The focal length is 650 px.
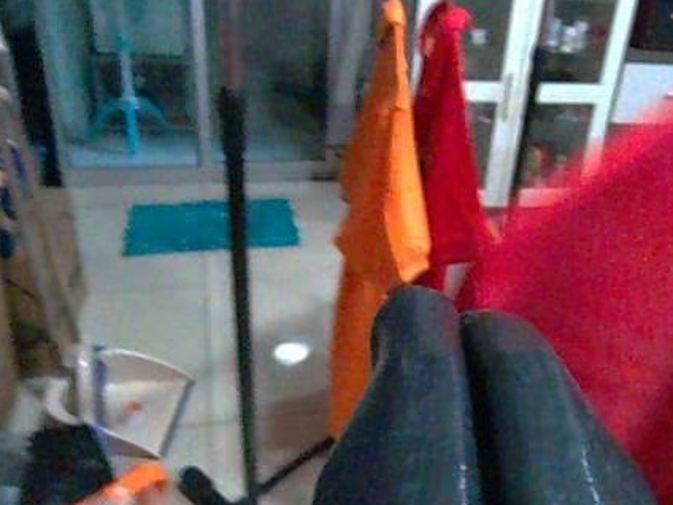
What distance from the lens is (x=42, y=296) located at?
43.96 inches

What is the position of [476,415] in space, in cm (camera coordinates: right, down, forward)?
(1.6, 1.8, 7.1)

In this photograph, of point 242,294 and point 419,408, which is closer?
point 419,408

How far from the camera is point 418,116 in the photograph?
878 mm

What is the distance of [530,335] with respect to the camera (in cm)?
8.1

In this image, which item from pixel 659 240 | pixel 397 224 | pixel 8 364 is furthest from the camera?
pixel 8 364

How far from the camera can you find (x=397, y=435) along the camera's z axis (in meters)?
0.061

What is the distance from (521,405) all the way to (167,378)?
1275 mm

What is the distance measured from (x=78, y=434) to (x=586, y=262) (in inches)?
42.72

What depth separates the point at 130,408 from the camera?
47.82 inches

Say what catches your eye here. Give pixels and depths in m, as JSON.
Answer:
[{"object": "red garment", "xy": [443, 143], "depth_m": 0.855}, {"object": "orange garment", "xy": [380, 183], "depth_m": 0.792}]

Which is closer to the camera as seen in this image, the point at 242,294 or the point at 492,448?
the point at 492,448

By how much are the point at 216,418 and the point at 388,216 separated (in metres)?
0.619

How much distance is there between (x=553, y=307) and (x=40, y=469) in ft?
3.333

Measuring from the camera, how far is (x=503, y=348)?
77 millimetres

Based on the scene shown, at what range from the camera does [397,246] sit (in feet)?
2.525

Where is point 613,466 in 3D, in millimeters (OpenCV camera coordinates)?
(27, 21, 60)

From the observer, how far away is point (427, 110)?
2.841 ft
